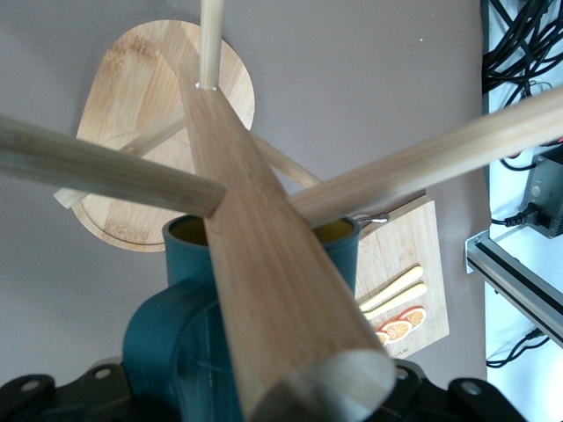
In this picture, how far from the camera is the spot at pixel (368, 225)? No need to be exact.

About 0.43 m.

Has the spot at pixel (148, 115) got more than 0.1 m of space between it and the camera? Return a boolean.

True

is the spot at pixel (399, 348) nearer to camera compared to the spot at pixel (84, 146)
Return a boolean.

False

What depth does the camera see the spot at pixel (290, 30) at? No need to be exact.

About 0.29 m.

